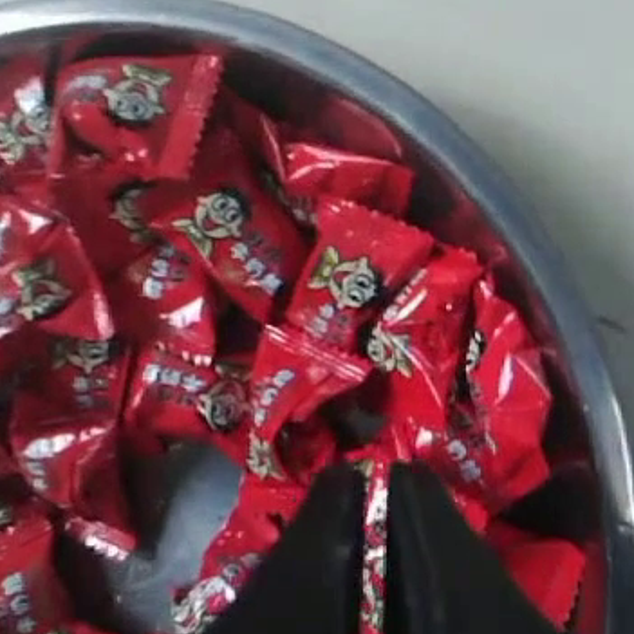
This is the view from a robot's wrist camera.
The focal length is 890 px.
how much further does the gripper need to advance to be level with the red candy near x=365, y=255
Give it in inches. ~3.3 inches
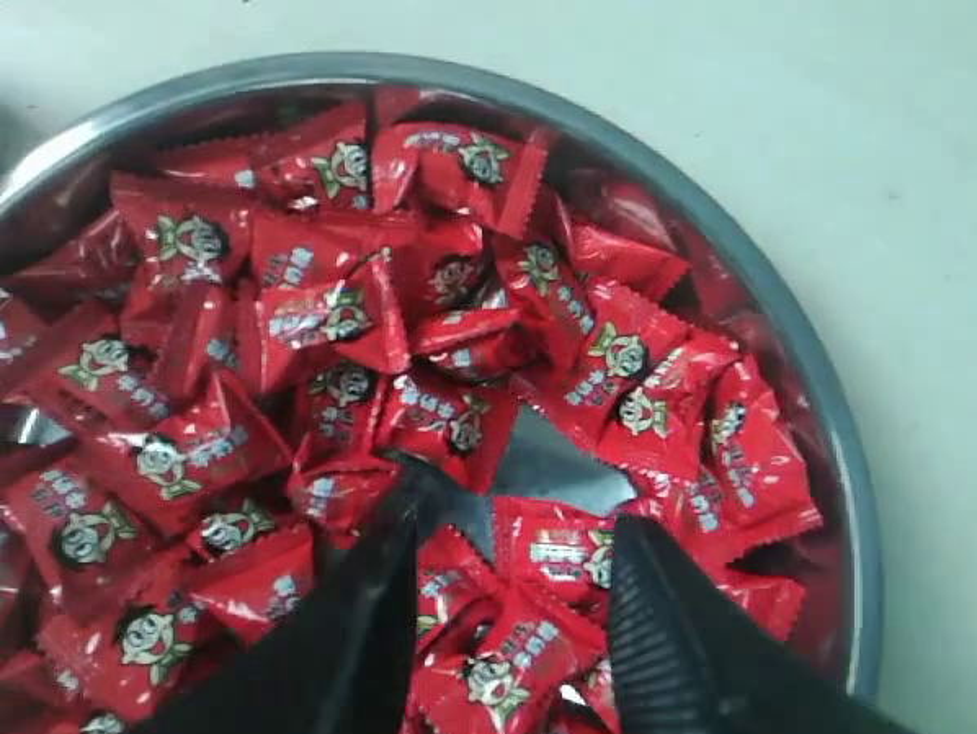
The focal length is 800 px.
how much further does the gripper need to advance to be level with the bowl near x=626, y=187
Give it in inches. ~4.1 inches
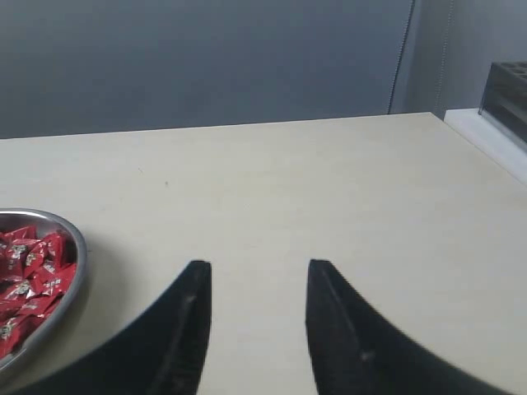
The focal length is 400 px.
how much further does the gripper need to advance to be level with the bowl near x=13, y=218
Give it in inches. ~11.1 inches
